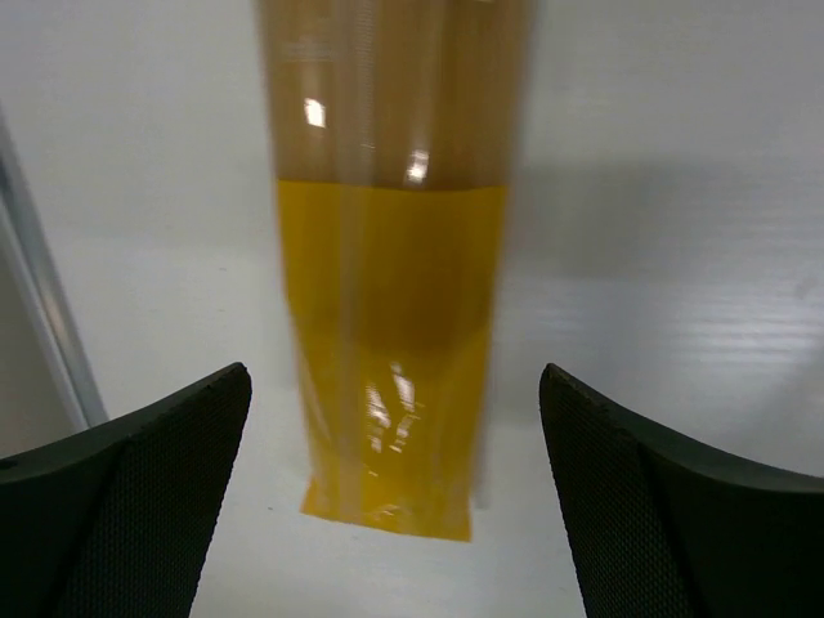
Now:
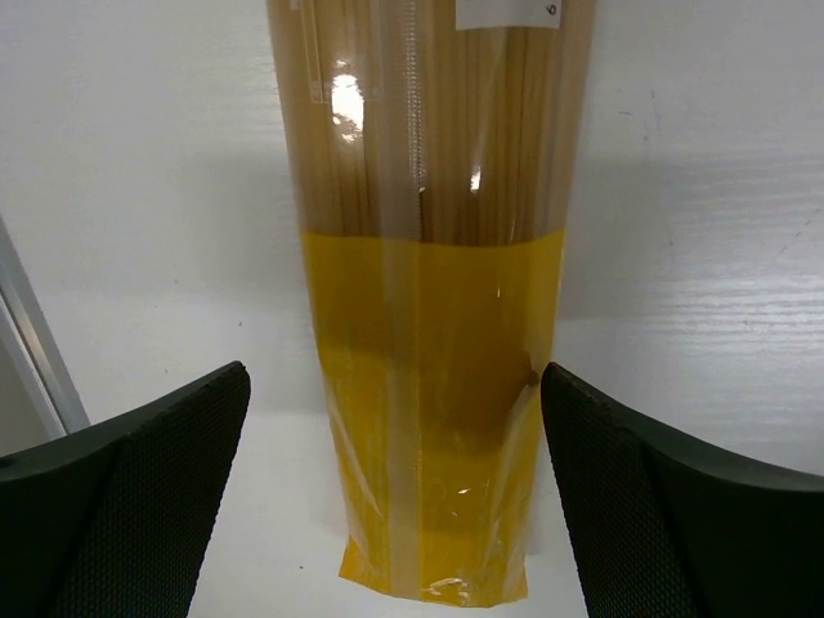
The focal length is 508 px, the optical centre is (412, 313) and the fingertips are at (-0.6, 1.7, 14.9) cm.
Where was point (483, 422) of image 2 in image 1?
[422, 362]
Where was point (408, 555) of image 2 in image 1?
[352, 482]
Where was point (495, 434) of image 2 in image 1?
[435, 371]
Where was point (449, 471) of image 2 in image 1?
[392, 407]
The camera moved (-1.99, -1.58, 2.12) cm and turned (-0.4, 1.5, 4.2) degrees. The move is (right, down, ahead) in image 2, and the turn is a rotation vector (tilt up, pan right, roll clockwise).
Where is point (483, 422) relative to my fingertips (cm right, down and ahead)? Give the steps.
In image 1: (422, 362)
Lens distortion: small
Corrected for the turn = (422, 362) rotated by (0.4, -1.5, -4.2) degrees = (412, 358)
Shift in x = 412 − 483 = -71 px
Pixels from centre = 412 − 412 = 0 px
Depth = (focal length × move right − pixels from centre × move ahead) / shift = (508 × (-1.99) − 0 × 2.12) / (-71) = (-1010.92 − 0) / (-71) = -1010.92 / (-71) = 14.2 cm
Right of the camera = (x − centre x) × depth / focal length = (483 − 412) × 14.2 / 508 = 2.0 cm
Down from the camera = (y − centre y) × depth / focal length = (422 − 313) × 14.2 / 508 = 3.0 cm
Offset = (right, down, depth) − fingertips = (2.0, 3.0, 14.2) − (-0.6, 1.7, 14.9) = (2.6, 1.3, -0.7) cm
If I closed now, would that point be between the fingertips? maybe
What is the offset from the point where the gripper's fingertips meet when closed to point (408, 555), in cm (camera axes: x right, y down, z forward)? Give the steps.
In image 1: (352, 482)
Lens distortion: small
Corrected for the turn = (352, 482) rotated by (0.4, -1.5, -4.2) degrees = (351, 483)
Shift in y = 483 − 555 = -72 px
Pixels from centre = 483 − 313 = 170 px
Depth = (focal length × move down − pixels from centre × move ahead) / shift = (508 × (-1.58) − 170 × 2.12) / (-72) = (-802.64 − 360.4) / (-72) = -1163.04 / (-72) = 16.2 cm
Right of the camera = (x − centre x) × depth / focal length = (408 − 412) × 16.2 / 508 = -0.1 cm
Down from the camera = (y − centre y) × depth / focal length = (555 − 313) × 16.2 / 508 = 7.7 cm
Offset = (right, down, depth) − fingertips = (-0.1, 7.7, 16.2) − (-0.6, 1.7, 14.9) = (0.5, 6.0, 1.3) cm
If I closed now, would that point be between the fingertips? no
